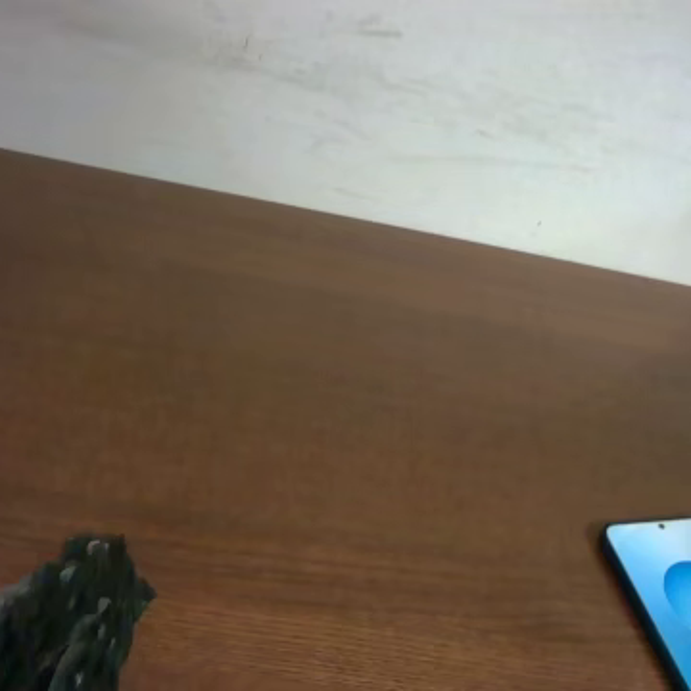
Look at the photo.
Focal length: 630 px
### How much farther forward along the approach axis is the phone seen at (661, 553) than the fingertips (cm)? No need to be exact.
17 centimetres forward.

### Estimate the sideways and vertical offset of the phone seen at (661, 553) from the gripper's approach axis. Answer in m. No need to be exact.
It's 0.12 metres to the right and 0.17 metres down in the gripper's frame.

